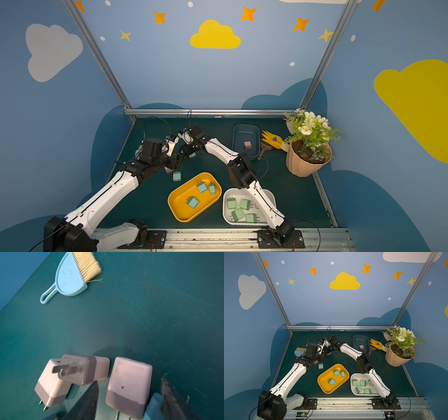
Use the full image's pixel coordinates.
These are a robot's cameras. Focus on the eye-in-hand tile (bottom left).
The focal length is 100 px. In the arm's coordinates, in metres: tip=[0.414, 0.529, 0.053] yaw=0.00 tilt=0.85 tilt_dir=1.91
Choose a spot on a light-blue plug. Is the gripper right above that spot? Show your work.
Light-blue plug: at (153, 410)
Where the gripper would land: (128, 388)
Offset right in the image ~ 0.022 m
Offset up in the image ~ -0.015 m
Image right, in the arm's axes = (cos(yaw), sin(yaw)) = (cos(0.00), sin(0.00)) = (1.000, 0.000)
Image up, in the arm's axes = (-sin(yaw), cos(yaw)) = (0.000, 1.000)
Move = offset right * image right + offset up * image up = 0.022 * (1.000, 0.000) + (-0.015) * (0.000, 1.000) = (0.022, -0.015) m
New position = tip + move = (0.414, 0.529) + (0.022, -0.015) = (0.436, 0.514) m
Distance to move = sqrt(0.022**2 + (-0.015)**2) = 0.027 m
Lined up (within 0.02 m)? 0.027 >= 0.02, so no
